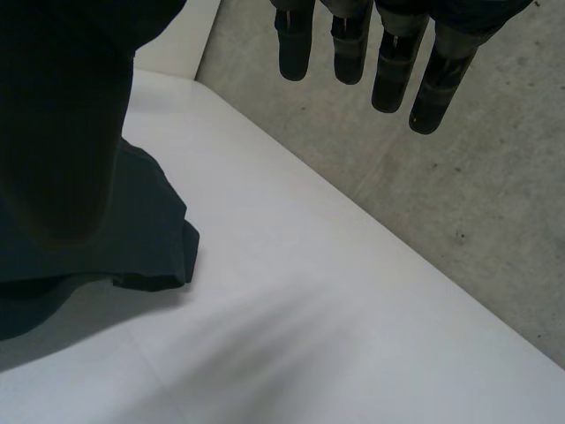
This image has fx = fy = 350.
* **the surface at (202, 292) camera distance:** 13.2 inches
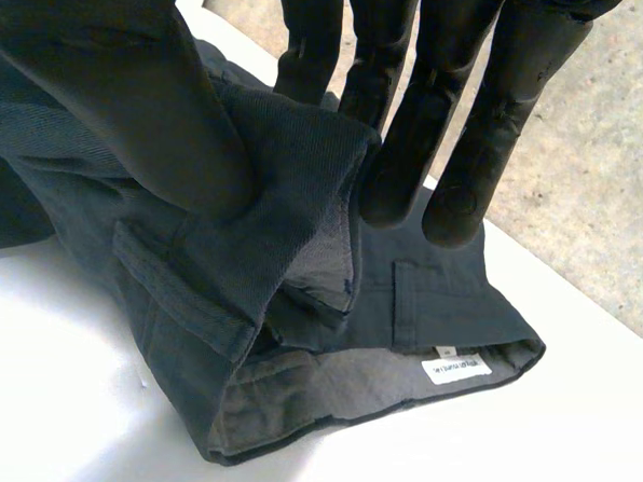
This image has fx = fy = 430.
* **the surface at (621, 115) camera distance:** 22.6 inches
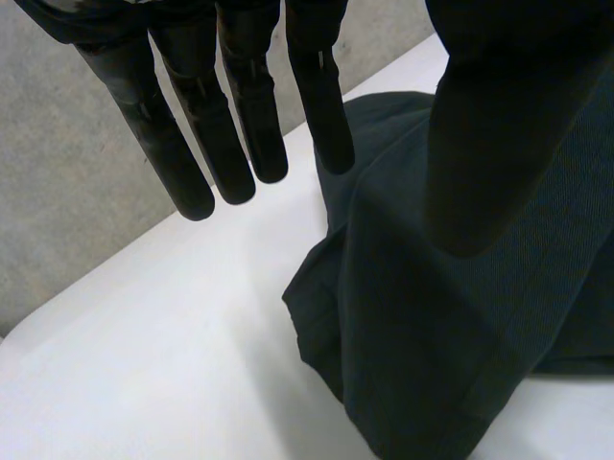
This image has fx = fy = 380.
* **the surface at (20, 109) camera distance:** 21.3 inches
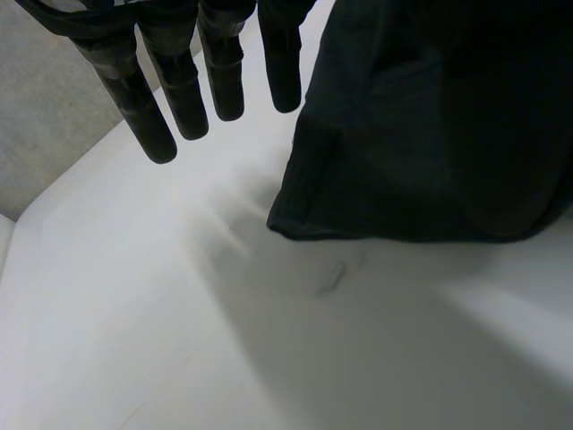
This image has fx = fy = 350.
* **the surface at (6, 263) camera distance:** 17.5 inches
